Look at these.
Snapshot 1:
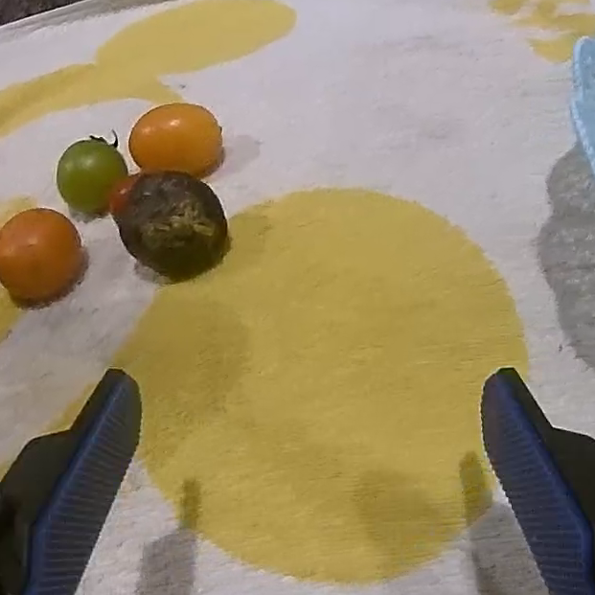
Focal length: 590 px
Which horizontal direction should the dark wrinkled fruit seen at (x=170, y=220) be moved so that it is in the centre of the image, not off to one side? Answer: right
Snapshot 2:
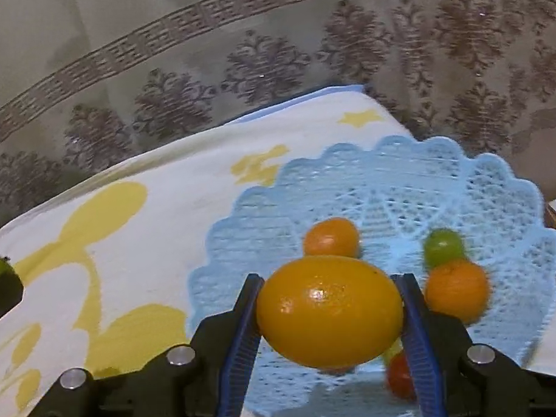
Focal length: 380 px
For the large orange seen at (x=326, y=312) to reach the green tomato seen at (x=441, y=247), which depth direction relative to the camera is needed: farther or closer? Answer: farther
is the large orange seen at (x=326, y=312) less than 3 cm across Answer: No
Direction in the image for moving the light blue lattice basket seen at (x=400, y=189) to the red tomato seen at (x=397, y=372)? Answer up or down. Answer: down
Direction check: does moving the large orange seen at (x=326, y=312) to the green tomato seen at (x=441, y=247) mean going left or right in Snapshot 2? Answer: right
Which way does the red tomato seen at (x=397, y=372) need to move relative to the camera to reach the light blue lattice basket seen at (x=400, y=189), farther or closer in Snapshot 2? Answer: farther
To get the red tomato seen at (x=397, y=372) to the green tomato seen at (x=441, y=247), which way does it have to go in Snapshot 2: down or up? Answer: up
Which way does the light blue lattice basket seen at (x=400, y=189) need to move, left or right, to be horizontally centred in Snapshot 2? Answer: left
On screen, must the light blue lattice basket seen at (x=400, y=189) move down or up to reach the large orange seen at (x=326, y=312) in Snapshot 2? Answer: down
